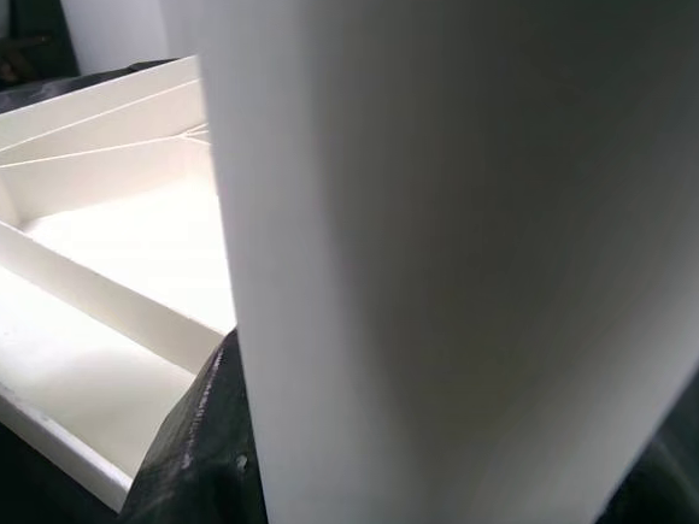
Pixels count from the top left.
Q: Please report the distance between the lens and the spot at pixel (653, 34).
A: 4 cm.
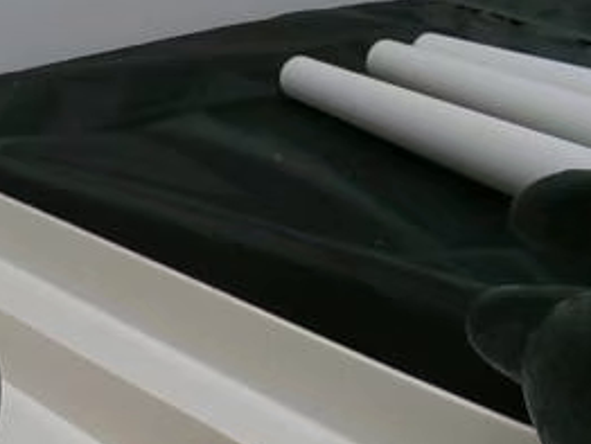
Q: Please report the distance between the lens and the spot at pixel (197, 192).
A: 46 cm.
